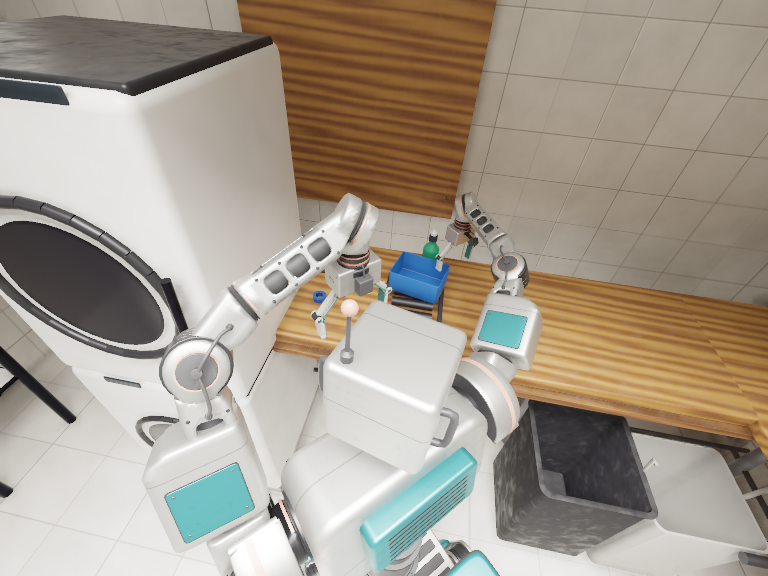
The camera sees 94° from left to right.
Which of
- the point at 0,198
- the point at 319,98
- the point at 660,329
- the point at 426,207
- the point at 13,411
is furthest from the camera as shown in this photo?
the point at 13,411

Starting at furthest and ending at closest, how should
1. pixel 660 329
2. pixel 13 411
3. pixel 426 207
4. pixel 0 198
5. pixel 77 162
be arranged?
1. pixel 13 411
2. pixel 426 207
3. pixel 660 329
4. pixel 0 198
5. pixel 77 162

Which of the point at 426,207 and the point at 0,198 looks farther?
the point at 426,207

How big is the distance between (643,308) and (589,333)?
0.326 meters

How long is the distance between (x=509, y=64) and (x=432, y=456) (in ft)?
4.609

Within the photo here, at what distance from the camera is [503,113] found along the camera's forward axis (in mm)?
1460

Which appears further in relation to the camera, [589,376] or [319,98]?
[319,98]

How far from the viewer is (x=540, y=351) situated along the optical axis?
49.63 inches

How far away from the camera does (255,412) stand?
1.201m

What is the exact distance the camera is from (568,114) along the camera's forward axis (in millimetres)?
1420

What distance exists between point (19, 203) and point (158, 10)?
124.0 cm

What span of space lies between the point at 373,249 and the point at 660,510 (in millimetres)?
1770

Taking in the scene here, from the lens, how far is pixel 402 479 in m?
0.617

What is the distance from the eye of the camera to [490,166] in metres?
1.611

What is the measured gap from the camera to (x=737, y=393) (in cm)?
117.5

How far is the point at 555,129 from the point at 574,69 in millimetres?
214

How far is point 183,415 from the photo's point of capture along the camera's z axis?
518mm

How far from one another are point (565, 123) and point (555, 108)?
77 millimetres

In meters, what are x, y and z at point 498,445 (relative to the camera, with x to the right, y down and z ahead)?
(0.619, 0.851, 1.917)

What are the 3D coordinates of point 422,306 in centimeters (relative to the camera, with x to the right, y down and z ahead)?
(14.7, 7.1, 135.6)

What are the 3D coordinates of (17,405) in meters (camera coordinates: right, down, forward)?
(-1.998, 0.640, 1.934)

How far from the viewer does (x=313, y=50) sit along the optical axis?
141.0 centimetres

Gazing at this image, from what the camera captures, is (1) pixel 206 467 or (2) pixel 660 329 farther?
(2) pixel 660 329
